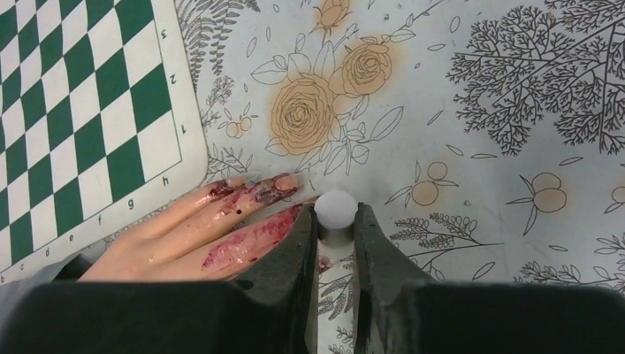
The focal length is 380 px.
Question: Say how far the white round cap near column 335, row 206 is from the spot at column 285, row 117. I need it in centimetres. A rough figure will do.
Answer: 9 centimetres

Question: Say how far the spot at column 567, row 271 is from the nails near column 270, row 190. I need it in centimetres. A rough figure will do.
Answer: 13 centimetres

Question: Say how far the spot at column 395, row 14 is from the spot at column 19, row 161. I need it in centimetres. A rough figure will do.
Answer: 36 centimetres

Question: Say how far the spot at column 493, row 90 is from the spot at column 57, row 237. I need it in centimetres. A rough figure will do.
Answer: 33 centimetres

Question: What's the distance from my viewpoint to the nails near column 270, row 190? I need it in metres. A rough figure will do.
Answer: 0.19 metres

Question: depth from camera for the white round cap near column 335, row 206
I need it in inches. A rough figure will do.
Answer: 5 inches

